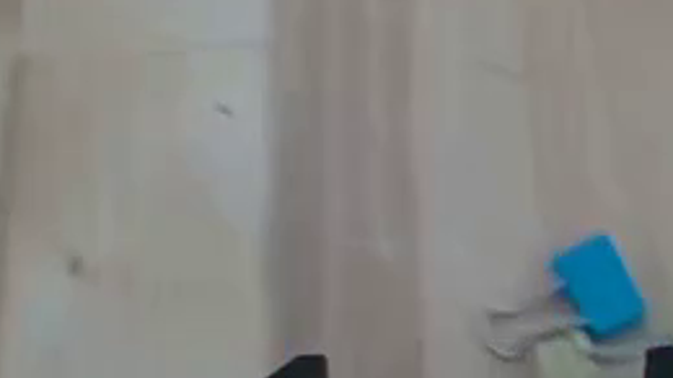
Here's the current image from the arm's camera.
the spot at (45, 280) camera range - 0.139 m
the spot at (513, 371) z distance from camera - 0.127 m
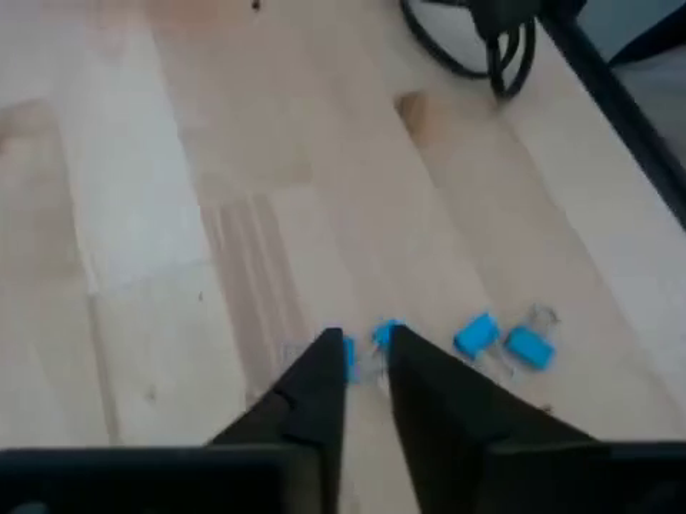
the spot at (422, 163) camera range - 0.183 m
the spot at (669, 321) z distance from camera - 0.166 m
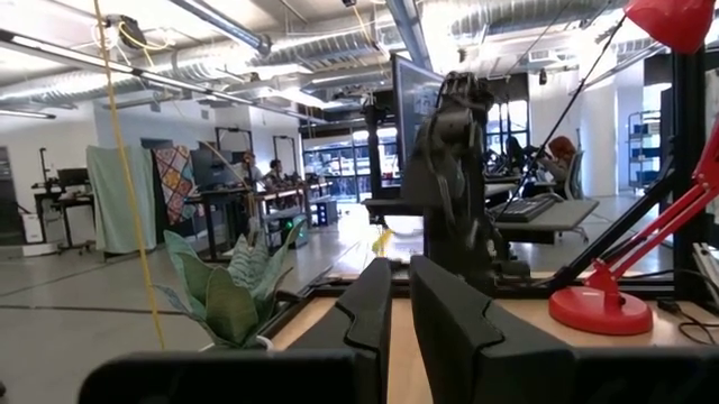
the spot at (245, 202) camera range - 4.455 m
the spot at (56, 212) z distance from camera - 5.361 m
